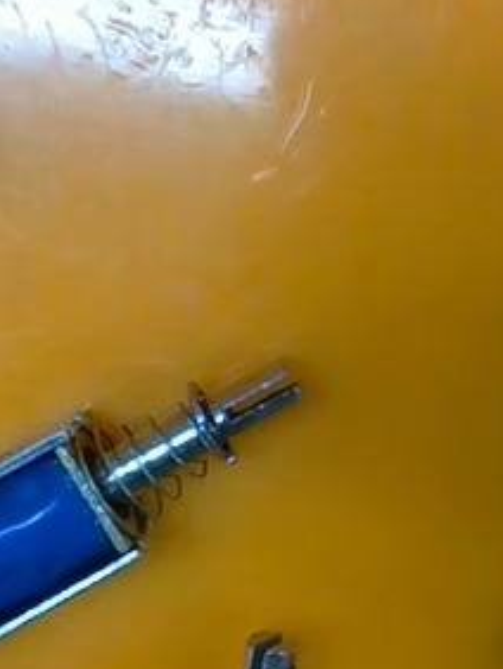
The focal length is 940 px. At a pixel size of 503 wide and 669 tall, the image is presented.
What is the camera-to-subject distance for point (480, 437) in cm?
10.0

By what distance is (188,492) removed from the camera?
0.103 metres

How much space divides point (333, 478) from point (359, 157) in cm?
3.4

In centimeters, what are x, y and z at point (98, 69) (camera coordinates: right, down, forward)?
(-1.5, -2.6, 9.8)

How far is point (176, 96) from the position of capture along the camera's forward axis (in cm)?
9.8

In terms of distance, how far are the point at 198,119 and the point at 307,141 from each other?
0.011m

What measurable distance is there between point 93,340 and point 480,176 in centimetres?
4.4

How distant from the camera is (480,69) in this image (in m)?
0.095

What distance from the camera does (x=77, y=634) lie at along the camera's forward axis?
105mm

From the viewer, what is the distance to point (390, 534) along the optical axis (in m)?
0.102

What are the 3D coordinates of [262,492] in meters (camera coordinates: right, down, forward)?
(0.001, 0.018, 0.102)

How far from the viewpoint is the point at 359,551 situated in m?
0.102

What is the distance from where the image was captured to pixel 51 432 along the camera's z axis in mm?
103

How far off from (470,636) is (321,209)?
5.0 centimetres

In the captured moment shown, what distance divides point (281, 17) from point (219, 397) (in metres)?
0.039

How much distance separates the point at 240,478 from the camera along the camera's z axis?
0.334 ft

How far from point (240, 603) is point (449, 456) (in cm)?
2.9

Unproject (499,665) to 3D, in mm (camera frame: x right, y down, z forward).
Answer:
(28, 38, 103)
